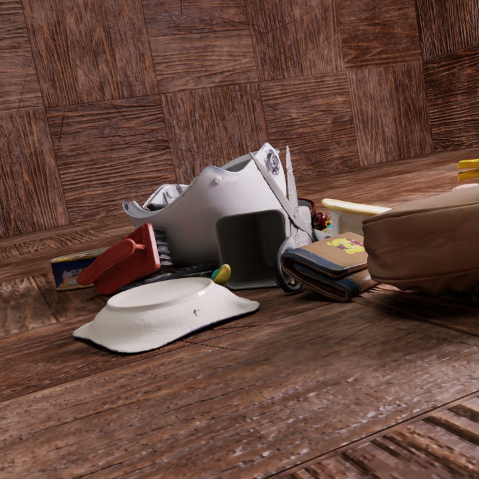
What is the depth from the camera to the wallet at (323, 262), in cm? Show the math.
Opposite edges: (281, 266), (363, 240)
True span across the line of sight: about 9.1 cm
Span in the image = sqrt((363 - 281)^2 + (266 - 240)^2) = 86 px
Focal length: about 610 px
Distance from the camera = focal length * true span / span in the image = 610 * 9.1 / 86 = 64.5 cm
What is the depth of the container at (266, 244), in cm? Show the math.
Opposite edges: (217, 241), (310, 241)
True span across the line of sight: about 11.7 cm
Span in the image = 310 - 217 = 93 px
Distance from the camera = focal length * true span / span in the image = 610 * 11.7 / 93 = 76.7 cm
